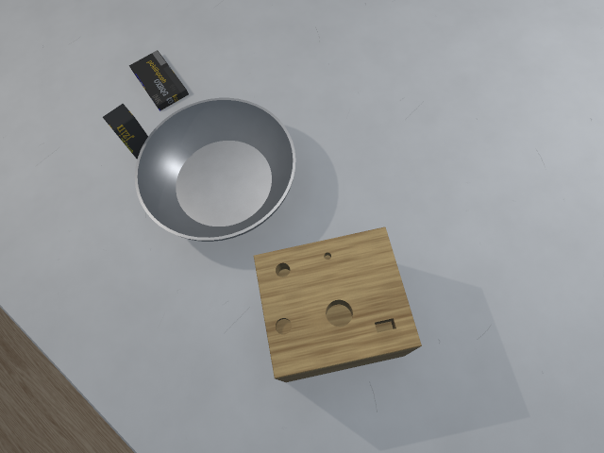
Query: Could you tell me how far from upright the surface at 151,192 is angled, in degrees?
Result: 33
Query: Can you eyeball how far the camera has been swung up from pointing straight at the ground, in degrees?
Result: 22
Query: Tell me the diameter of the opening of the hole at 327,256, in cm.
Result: 0.6
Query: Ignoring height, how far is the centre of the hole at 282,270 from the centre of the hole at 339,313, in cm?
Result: 5.2
